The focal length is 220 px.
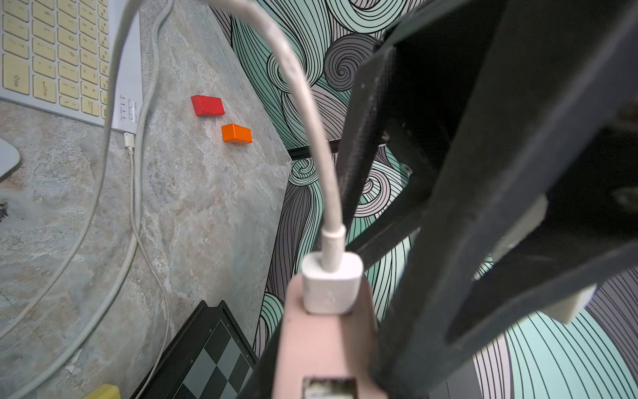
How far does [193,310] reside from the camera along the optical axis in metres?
0.35

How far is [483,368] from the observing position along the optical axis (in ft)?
1.28

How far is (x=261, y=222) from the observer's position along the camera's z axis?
1.828ft

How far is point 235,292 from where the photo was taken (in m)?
0.44

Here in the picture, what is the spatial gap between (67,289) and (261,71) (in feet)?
1.85

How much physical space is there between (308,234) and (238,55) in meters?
0.48

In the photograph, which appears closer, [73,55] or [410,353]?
[410,353]

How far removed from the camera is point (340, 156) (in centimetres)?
8.3

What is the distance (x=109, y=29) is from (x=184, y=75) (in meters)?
0.11

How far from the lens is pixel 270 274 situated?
0.59m

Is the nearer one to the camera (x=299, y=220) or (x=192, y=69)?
(x=192, y=69)

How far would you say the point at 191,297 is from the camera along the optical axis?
347mm

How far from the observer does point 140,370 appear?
271mm

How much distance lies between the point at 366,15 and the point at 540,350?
70.6 cm

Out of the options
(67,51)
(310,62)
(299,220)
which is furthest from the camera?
(299,220)

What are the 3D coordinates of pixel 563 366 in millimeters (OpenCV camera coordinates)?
(395, 262, 369)

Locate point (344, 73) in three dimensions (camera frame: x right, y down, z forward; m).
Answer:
(0.054, -0.313, 0.606)
